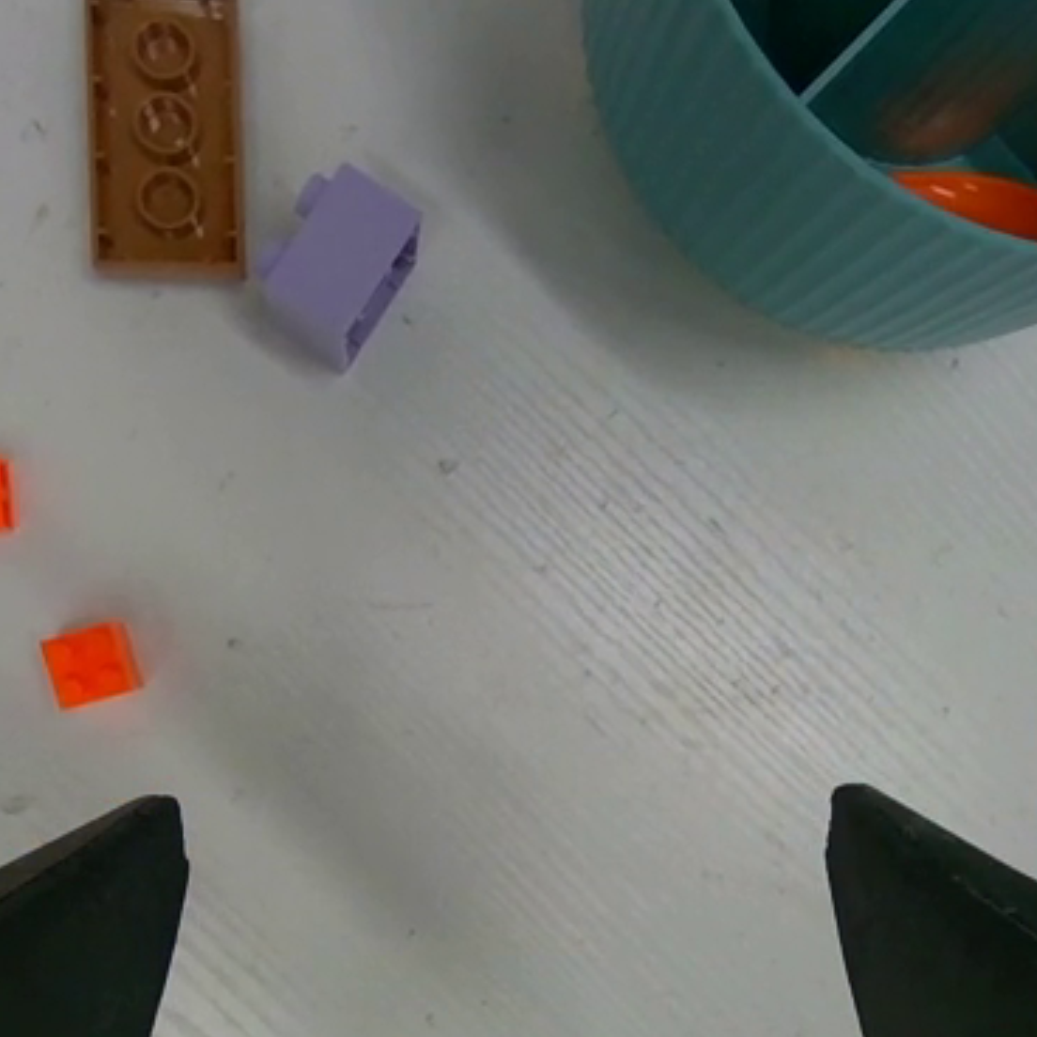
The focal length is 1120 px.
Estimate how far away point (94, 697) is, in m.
0.240
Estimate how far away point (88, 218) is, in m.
0.247
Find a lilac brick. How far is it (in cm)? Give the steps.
Position in the image: (333, 280)
Endpoints: (293, 331), (382, 191)
Span in pixels = √((382 − 293)² + (331 − 191)²) = 166 px
True span ≈ 3.4 cm
Distance from the camera = focal length × true span / span in pixels = 1120 × 3.4 / 166 = 22.9 cm
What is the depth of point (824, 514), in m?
0.276
